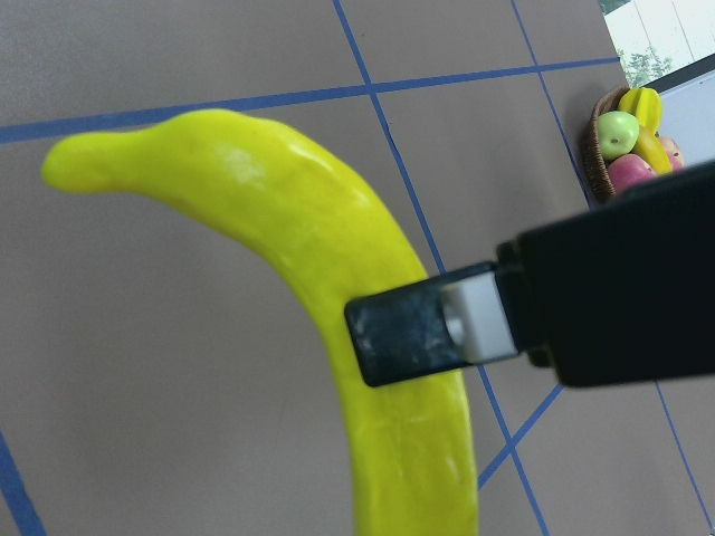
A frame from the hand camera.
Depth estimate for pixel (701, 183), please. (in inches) Close to 3.2 inches.
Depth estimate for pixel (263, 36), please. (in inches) Close to 17.5 inches.
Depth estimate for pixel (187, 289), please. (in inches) Close to 13.9 inches.
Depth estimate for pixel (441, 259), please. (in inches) Close to 21.3 inches.
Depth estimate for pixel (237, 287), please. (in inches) Close to 14.9 inches.
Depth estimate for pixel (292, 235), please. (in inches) Close to 5.2 inches.
